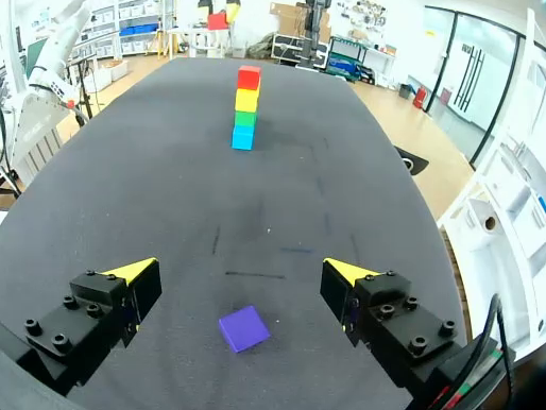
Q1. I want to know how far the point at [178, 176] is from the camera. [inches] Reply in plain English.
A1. The point at [178, 176] is at a depth of 11.0 inches.

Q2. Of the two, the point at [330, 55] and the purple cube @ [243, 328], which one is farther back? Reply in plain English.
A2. Of the point at [330, 55] and the purple cube @ [243, 328], the camera is farther from the point at [330, 55].

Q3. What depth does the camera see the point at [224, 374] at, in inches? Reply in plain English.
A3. The range from the camera to the point at [224, 374] is 5.7 inches.

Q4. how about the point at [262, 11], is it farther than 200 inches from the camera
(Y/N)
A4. N

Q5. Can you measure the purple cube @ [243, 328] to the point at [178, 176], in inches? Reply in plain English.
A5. The distance from the purple cube @ [243, 328] to the point at [178, 176] is 8.3 inches.

